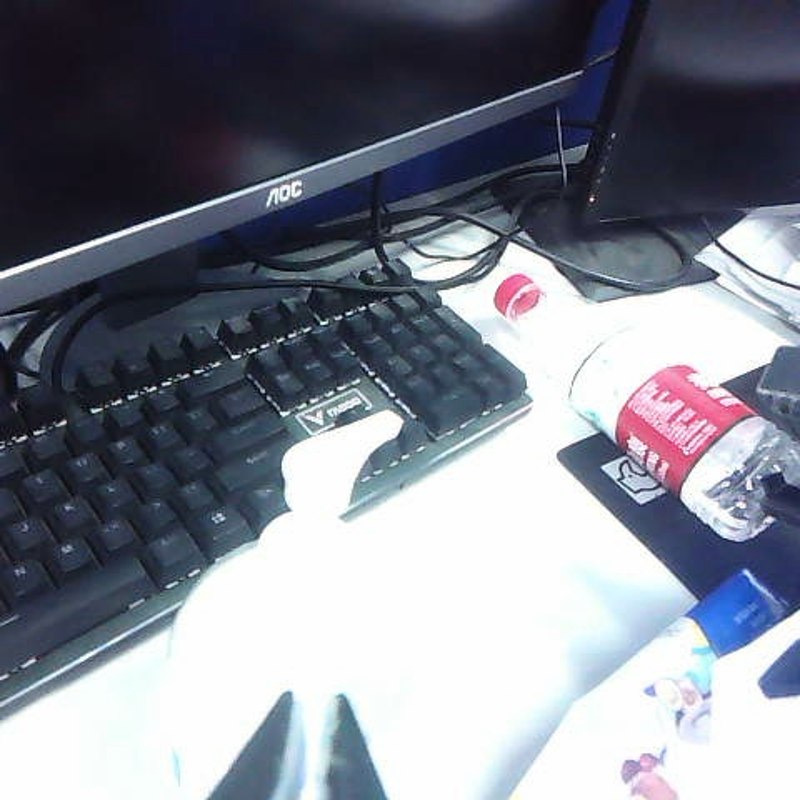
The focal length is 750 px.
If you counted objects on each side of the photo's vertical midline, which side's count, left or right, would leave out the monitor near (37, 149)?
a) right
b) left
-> a) right
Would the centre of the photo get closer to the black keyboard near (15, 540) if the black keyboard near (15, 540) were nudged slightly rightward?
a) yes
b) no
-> a) yes
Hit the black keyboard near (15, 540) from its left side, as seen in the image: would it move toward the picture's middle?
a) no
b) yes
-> b) yes
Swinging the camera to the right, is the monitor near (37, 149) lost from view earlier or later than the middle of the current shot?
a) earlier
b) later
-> a) earlier
